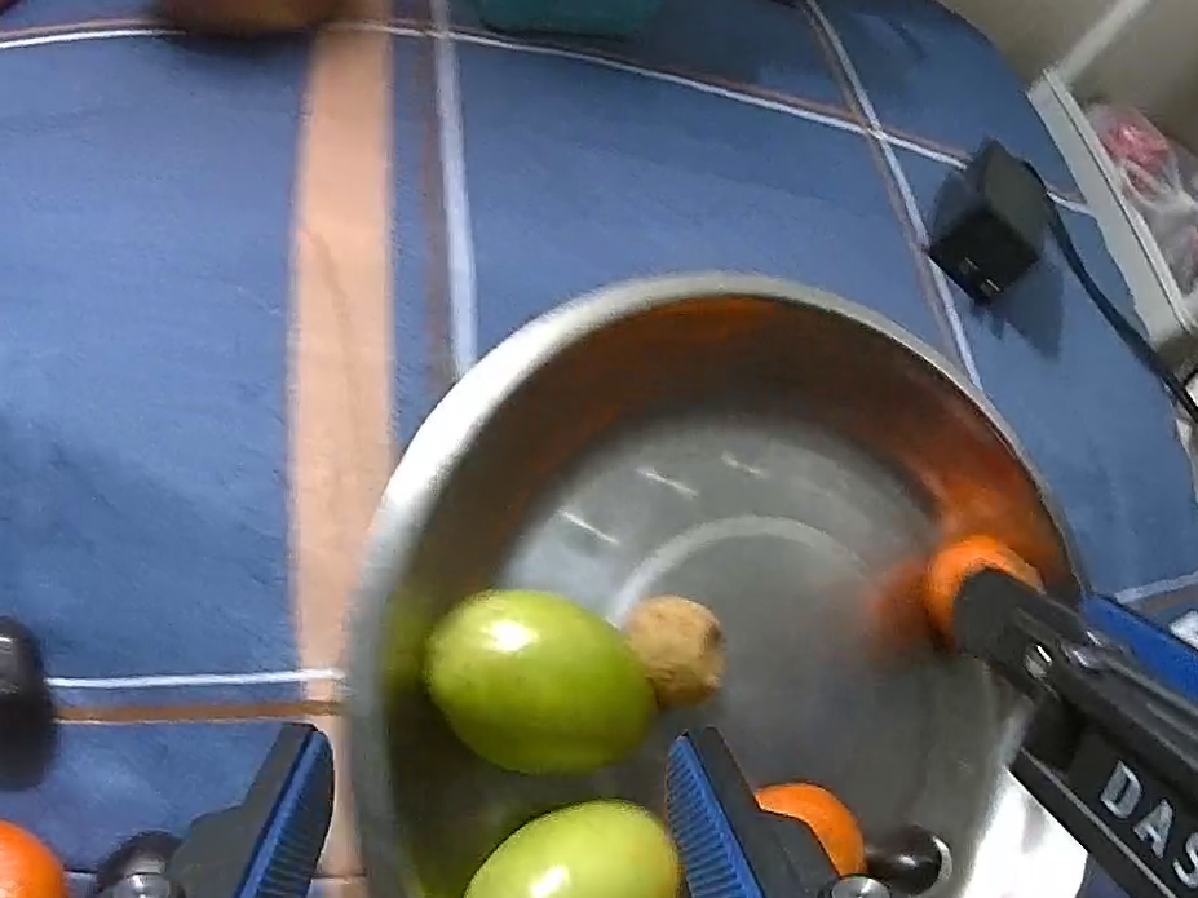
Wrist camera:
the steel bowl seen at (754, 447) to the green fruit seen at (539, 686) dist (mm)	111
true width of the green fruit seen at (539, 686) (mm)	48
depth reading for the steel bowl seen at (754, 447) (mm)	225
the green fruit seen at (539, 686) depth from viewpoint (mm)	158
